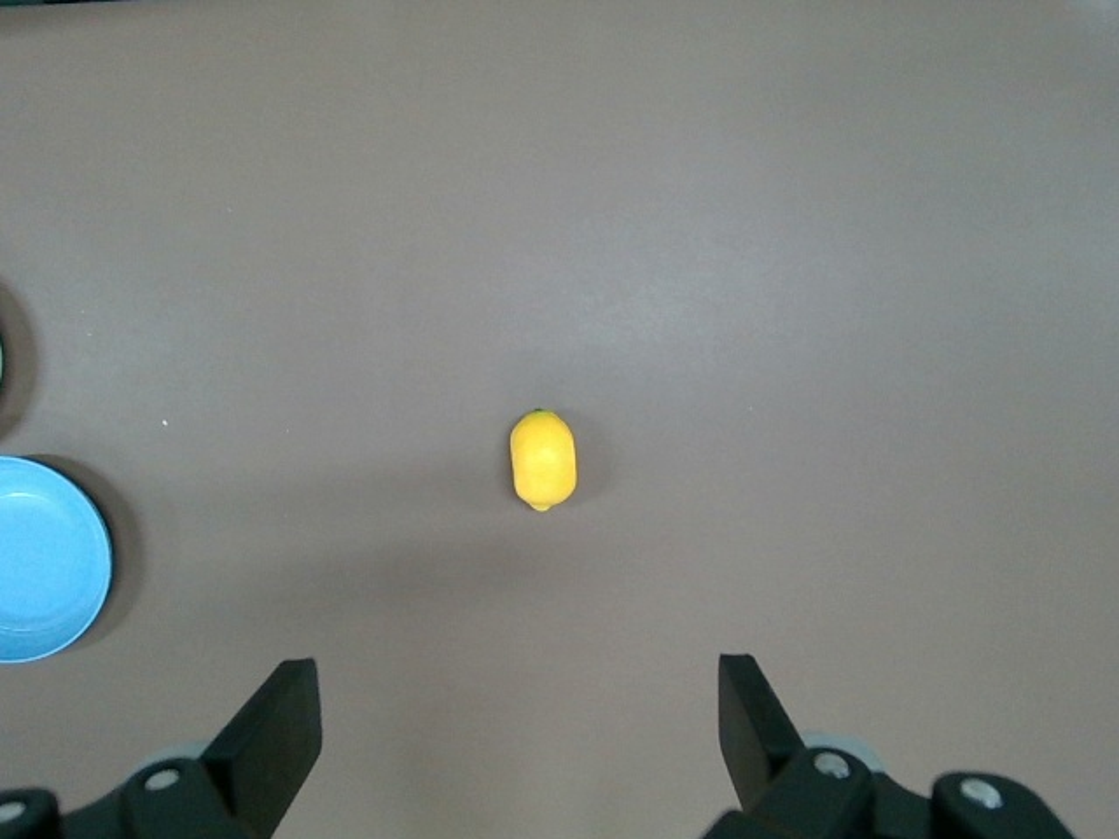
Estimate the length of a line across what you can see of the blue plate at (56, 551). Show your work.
True size ≈ 17.2 cm
Edge pixels: (55, 472), (55, 651)
Size in pixels = 651 - 472 = 179 px
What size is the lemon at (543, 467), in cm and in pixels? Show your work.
True size ≈ 8.9 cm
Edge pixels: (539, 409), (547, 508)
Size in pixels = sqrt((547 - 539)^2 + (508 - 409)^2) = 99 px
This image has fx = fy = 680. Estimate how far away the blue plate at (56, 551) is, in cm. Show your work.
Distance from the camera = focal length * true size / size in pixels = 680 * 17.2 / 179 = 65.3 cm
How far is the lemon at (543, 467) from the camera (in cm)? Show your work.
Distance from the camera = focal length * true size / size in pixels = 680 * 8.9 / 99 = 61.1 cm
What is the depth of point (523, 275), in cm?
63.3
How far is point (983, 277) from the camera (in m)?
0.633
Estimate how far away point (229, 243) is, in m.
0.630
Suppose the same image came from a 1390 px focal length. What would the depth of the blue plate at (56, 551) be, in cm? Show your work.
Distance from the camera = focal length * true size / size in pixels = 1390 * 17.2 / 179 = 133.6 cm
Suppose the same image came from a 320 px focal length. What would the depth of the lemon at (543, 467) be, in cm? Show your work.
Distance from the camera = focal length * true size / size in pixels = 320 * 8.9 / 99 = 28.8 cm
